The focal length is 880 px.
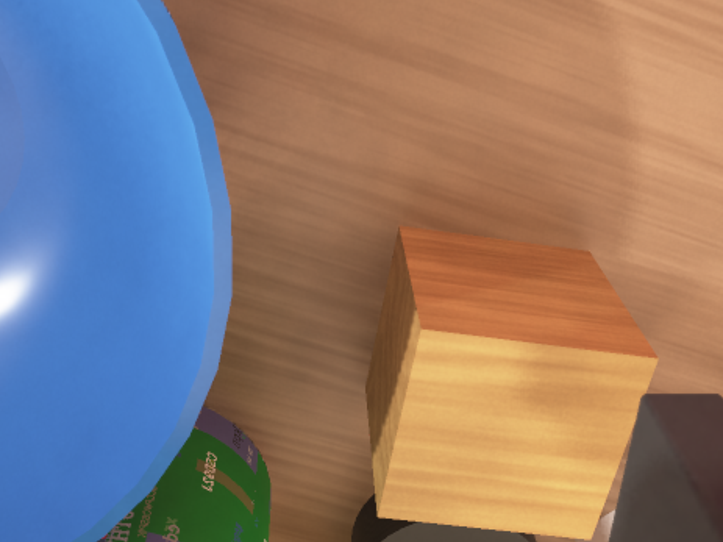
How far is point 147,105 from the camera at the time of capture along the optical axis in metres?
0.17

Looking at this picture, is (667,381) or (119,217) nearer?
(119,217)

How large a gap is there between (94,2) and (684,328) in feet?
0.54

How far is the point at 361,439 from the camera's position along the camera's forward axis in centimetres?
24.3

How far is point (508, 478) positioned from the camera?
18.9 cm

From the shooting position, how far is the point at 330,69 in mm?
195

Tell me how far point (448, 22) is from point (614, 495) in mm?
146

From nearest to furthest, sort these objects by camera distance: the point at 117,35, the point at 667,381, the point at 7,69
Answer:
the point at 117,35, the point at 7,69, the point at 667,381

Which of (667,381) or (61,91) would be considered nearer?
(61,91)

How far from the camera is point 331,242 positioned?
215 millimetres

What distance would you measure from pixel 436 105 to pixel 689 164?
0.206ft

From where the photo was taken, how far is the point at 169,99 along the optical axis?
0.513 feet

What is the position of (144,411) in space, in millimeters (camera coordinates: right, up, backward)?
(-43, -28, -173)

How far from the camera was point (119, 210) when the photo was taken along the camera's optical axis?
18.9 cm

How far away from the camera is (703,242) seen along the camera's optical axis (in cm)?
22.0

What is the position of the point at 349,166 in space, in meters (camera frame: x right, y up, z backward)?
(-0.003, 0.025, -0.206)

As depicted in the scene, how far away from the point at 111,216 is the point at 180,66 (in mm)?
72
